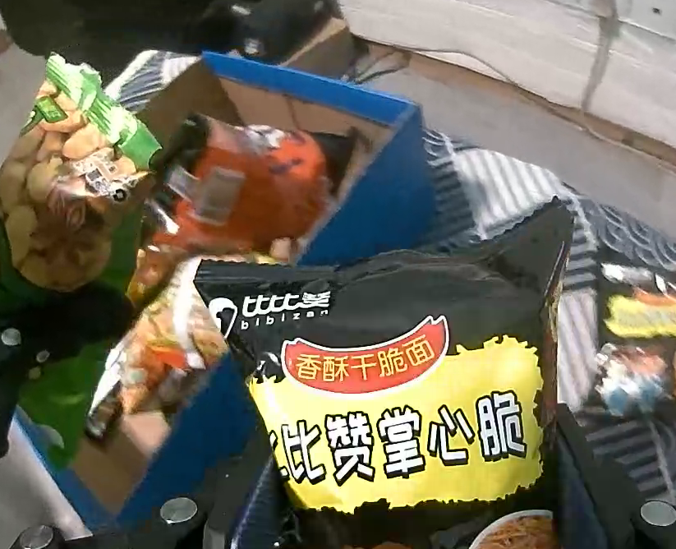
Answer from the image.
Which one's further back, the surface at (x=126, y=471) or the surface at (x=663, y=141)? Answer in a sentence.
Looking at the surface at (x=126, y=471) and the surface at (x=663, y=141), the one further back is the surface at (x=663, y=141).

How far is the surface at (x=479, y=25) from me, looking through this camera? Answer in a sentence.
In camera coordinates, the surface at (x=479, y=25) has a depth of 842 millimetres.

Compare the surface at (x=358, y=16) with the surface at (x=588, y=36): which one is closer to the camera? Answer in a sentence.
The surface at (x=358, y=16) and the surface at (x=588, y=36) differ in depth, and the closer of them is the surface at (x=588, y=36).

dist the surface at (x=126, y=471) to the surface at (x=588, y=36)? Answer in a sentence.
The segment joining the surface at (x=126, y=471) and the surface at (x=588, y=36) has a length of 862 millimetres.

which of the surface at (x=43, y=302) and the surface at (x=409, y=452) does the camera see from farther away
Answer in a sentence.
In terms of distance to the camera, between the surface at (x=43, y=302) and the surface at (x=409, y=452) the larger belongs to the surface at (x=43, y=302).

The surface at (x=663, y=141) and the surface at (x=43, y=302): distance? Answer in a sentence.
The surface at (x=43, y=302) lies at a distance from the surface at (x=663, y=141) of about 934 millimetres.

